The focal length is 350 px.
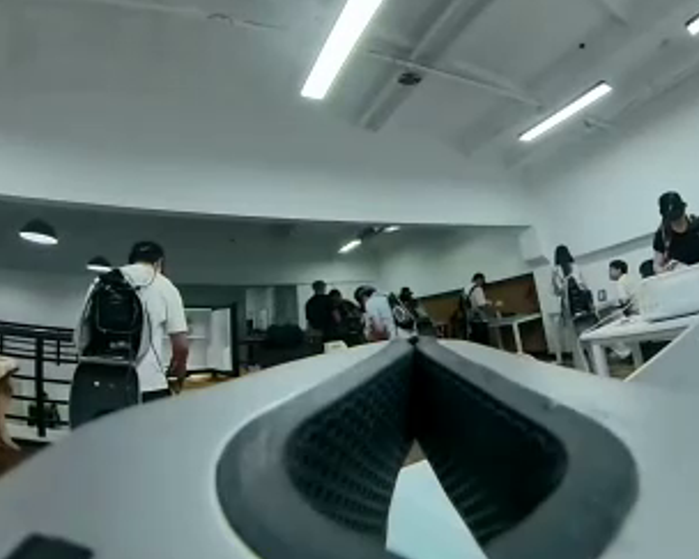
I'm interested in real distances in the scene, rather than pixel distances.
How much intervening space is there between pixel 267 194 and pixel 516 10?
317.7 cm

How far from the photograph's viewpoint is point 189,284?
5.254 meters

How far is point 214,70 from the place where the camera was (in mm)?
3192

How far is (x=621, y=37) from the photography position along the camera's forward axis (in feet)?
7.823

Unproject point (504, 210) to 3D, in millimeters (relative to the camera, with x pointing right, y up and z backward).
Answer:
(2360, 976, -4887)

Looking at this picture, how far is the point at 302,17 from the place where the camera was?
2599mm

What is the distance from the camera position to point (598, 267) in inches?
162.88

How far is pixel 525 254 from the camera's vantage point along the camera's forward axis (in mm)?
4988

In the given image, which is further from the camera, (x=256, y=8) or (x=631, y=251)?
(x=631, y=251)

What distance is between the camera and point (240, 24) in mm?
1938

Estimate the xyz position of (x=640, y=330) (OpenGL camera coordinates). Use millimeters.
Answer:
(1580, -389, -1597)

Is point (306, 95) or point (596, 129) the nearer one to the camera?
point (306, 95)

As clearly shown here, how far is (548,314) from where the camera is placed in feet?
15.329

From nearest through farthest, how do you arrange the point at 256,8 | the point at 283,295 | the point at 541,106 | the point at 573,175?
1. the point at 256,8
2. the point at 541,106
3. the point at 573,175
4. the point at 283,295

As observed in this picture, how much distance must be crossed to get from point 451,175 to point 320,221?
2030mm

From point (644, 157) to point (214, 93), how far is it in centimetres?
543.5

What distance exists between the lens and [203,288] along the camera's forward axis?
17.394 feet

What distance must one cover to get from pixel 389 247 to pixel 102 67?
4.809m

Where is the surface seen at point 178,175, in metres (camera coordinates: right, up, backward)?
(-1.734, 0.941, -3.257)

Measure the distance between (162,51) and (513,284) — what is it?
5497 millimetres

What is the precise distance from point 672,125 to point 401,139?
3688 millimetres

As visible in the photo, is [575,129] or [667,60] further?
[575,129]

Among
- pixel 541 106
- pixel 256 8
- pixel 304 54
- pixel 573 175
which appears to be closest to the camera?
pixel 256 8
